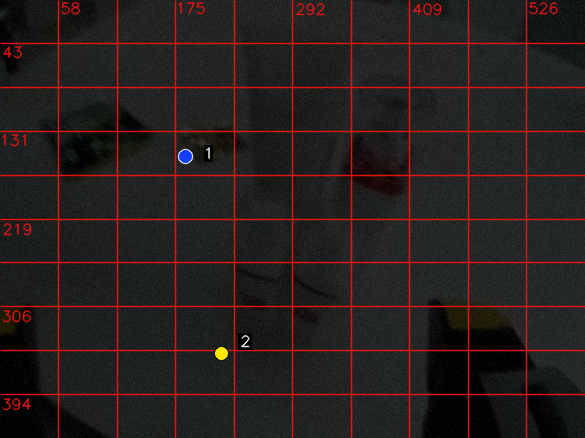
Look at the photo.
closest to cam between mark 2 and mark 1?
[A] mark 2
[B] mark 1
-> A
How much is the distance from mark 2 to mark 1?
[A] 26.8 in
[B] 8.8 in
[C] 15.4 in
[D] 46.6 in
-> B
